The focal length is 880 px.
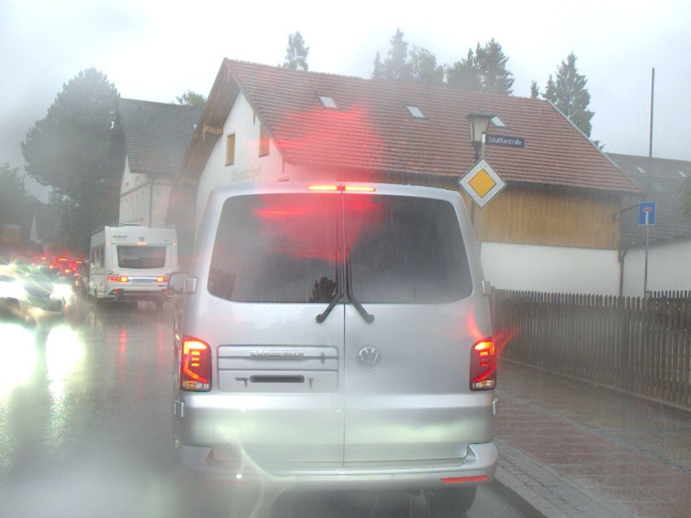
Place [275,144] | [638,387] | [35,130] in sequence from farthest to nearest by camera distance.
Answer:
1. [35,130]
2. [275,144]
3. [638,387]

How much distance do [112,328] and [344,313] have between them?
77.0ft

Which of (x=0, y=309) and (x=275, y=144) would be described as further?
(x=275, y=144)

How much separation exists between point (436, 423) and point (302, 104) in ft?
100

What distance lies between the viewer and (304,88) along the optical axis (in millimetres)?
35896

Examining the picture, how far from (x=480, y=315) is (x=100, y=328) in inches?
925

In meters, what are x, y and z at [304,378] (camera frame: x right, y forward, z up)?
(-0.22, 4.65, -0.60)

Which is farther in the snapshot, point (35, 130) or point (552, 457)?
point (35, 130)

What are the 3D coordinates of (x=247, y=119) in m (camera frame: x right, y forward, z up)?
(-4.06, 36.43, 5.54)

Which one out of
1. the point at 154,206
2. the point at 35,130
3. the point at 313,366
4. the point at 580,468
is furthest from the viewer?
the point at 35,130

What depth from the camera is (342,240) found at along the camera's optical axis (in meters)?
4.80

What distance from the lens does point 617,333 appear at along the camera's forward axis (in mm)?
10436

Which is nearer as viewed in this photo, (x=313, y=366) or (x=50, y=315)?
(x=313, y=366)

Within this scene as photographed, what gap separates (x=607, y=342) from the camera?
416 inches

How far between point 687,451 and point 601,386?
11.7 feet

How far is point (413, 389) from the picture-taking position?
4731mm

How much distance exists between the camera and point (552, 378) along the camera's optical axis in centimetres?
1156

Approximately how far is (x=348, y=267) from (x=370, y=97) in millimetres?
32766

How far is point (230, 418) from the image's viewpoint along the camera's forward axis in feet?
15.1

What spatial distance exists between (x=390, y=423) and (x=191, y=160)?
3700 cm

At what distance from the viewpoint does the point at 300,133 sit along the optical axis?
105 ft

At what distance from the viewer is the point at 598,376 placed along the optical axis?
35.6ft

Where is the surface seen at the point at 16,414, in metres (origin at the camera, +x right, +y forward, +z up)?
(-3.24, 8.53, -1.46)
